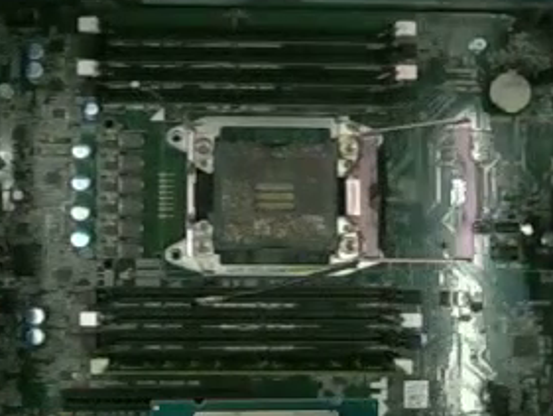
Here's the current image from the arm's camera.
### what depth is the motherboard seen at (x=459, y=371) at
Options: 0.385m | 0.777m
0.385m

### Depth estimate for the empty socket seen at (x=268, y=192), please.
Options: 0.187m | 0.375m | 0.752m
0.375m

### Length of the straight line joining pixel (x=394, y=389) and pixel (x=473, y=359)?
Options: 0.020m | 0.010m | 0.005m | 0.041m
0.041m

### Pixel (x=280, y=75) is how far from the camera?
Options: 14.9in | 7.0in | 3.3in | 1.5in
14.9in

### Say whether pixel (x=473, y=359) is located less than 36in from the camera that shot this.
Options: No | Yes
Yes

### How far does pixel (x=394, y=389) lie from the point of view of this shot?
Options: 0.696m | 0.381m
0.381m

